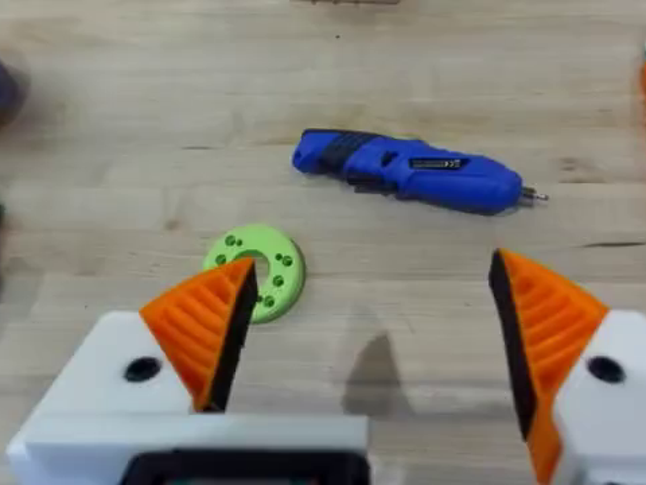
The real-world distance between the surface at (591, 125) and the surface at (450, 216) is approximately 6 inches.
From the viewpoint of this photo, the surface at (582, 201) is 17 inches away.
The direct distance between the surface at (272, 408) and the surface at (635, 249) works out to 13 inches.
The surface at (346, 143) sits 17 inches from the camera.
